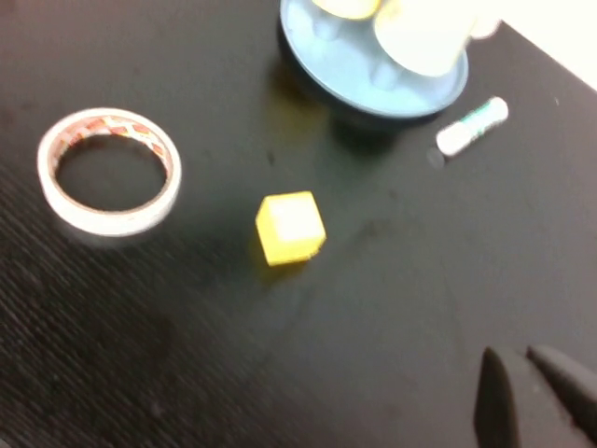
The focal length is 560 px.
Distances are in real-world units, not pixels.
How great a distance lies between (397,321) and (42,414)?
23.3 cm

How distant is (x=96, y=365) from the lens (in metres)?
0.329

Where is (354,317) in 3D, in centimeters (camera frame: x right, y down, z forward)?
(4.4, 6.1, 39.3)

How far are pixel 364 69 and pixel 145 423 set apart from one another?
338 millimetres

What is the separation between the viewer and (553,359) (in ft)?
0.345

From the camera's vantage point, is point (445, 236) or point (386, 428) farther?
point (445, 236)

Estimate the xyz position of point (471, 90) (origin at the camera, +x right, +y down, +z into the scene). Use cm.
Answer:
(17.0, -13.3, 53.3)

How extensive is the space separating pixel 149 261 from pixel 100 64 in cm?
16.0

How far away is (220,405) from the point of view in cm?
34.0

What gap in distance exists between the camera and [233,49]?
46.4cm

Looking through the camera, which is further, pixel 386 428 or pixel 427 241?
pixel 427 241

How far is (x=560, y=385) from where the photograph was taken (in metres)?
0.096

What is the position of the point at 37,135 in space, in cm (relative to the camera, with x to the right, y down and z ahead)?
(-16.9, -6.4, 38.0)

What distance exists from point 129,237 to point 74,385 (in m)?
0.097

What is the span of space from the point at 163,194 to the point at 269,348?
0.398 ft

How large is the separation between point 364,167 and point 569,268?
0.192m

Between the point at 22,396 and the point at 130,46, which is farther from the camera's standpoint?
the point at 130,46

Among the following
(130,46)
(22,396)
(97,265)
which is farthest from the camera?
(130,46)

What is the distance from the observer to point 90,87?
0.409m

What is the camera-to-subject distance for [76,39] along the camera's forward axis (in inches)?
16.61

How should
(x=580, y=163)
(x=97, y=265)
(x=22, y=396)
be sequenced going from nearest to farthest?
(x=22, y=396), (x=97, y=265), (x=580, y=163)

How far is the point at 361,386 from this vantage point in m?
0.373

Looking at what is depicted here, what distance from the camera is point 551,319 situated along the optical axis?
0.444m
